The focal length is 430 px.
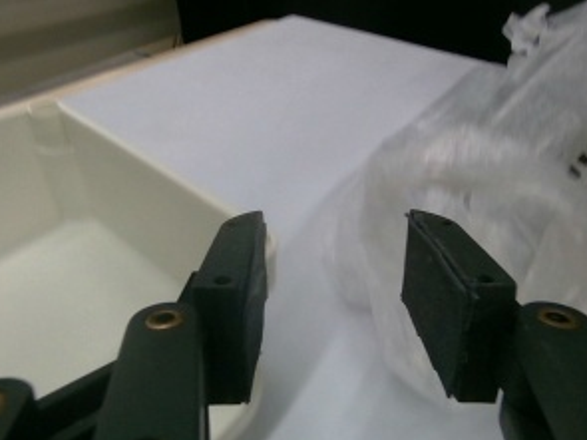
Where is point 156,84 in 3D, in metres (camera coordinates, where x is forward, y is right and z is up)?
(0.472, -0.151, 0.149)

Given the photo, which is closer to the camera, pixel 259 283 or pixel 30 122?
pixel 259 283

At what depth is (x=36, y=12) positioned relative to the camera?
1348mm

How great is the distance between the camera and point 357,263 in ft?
0.899

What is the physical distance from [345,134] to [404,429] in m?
0.269

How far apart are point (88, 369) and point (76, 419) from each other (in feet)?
0.570

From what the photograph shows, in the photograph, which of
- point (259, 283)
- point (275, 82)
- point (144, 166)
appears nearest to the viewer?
point (259, 283)

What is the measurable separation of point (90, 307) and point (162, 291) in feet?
0.131

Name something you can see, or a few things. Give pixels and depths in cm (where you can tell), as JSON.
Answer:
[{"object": "bag", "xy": [530, 168]}, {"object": "bin wall", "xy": [142, 194], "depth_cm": 22.9}]

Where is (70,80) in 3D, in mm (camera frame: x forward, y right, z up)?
(1533, -799, 500)

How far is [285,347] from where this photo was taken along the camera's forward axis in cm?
23.1

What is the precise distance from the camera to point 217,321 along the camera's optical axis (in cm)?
7.2

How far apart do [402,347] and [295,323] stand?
0.195 ft

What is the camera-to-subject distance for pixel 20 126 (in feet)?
0.822

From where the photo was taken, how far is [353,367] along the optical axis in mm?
224

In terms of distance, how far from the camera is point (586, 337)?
0.202 feet

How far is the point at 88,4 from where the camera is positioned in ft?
4.803
